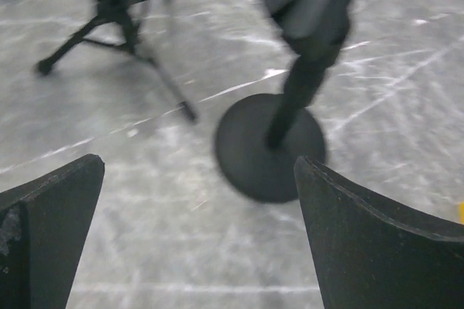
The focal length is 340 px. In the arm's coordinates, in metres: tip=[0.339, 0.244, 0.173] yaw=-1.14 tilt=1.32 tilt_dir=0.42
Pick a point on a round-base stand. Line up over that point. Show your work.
Round-base stand: pixel (256, 167)
Spot straight below the gripper: (202, 225)
Error right in the image ≈ 0.050 m
Error up in the image ≈ 0.049 m
Image right, in the arm's axes = (cos(yaw), sin(yaw)) = (cos(-1.14), sin(-1.14)) = (0.418, -0.909)
Image up, in the arm's axes = (-sin(yaw), cos(yaw)) = (0.909, 0.418)
Move = error right × image right + error up × image up = 0.050 × (0.418, -0.909) + 0.049 × (0.909, 0.418) = (0.065, -0.025) m
Goal = tip + move = (0.339, 0.244) + (0.065, -0.025) = (0.404, 0.219) m
Distance to move = √(0.065² + (-0.025)²) = 0.070 m
Lined up before the move (within 0.02 m)? 0.070 ≥ 0.02, so no
